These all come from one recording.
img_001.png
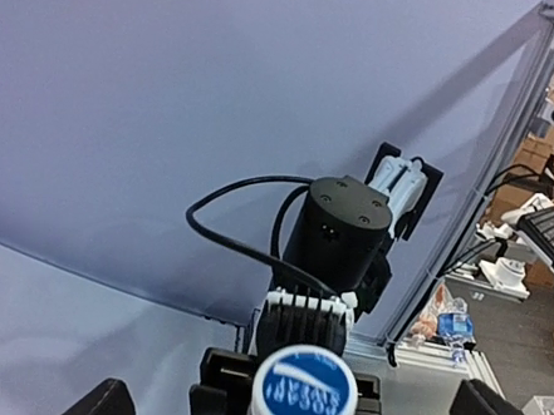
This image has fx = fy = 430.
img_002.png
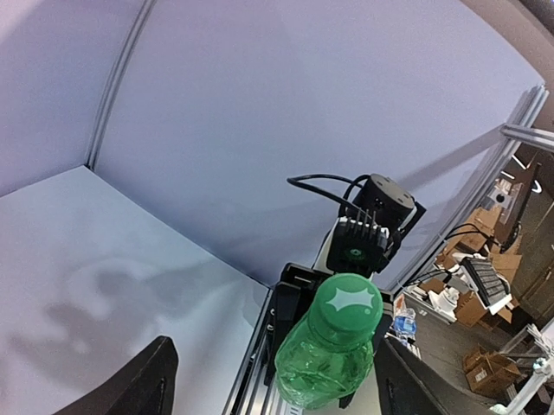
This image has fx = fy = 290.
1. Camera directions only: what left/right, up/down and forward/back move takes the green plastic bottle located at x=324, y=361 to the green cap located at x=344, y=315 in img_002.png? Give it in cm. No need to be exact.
right: 0, then up: 3, then back: 2
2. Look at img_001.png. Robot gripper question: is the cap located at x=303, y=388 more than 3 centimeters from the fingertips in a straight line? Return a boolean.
False
